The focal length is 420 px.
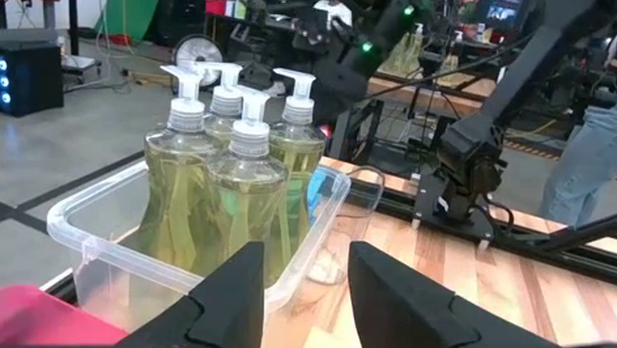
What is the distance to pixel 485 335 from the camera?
0.062m

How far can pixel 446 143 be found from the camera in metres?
0.677

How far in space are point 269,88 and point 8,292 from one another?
0.285 metres

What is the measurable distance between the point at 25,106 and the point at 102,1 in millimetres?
2241

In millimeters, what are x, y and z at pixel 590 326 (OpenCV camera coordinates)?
(358, 195, 562)

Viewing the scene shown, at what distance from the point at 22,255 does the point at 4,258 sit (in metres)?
0.069

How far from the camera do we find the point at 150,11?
4.961 metres

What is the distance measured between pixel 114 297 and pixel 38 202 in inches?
88.46

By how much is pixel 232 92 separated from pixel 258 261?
0.276 metres

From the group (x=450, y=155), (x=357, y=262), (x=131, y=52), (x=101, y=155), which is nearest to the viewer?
(x=357, y=262)

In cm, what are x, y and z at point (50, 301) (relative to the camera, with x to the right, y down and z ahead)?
(-21.5, 10.6, 32.8)

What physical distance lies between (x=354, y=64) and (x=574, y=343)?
42.5 cm

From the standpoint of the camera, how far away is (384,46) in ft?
1.722

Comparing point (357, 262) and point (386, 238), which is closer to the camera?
point (357, 262)

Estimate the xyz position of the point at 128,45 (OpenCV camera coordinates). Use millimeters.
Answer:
(-2214, -1584, 5072)

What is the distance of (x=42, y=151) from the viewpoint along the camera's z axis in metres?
2.678

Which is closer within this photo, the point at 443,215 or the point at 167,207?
the point at 167,207

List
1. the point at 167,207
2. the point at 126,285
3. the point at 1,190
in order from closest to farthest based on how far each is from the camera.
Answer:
the point at 126,285 → the point at 167,207 → the point at 1,190

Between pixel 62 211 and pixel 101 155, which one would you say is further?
pixel 101 155

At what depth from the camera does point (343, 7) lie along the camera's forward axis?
518 millimetres

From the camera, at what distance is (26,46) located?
3018mm

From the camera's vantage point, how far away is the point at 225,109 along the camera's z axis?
0.349m

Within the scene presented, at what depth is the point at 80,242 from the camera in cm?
27.5
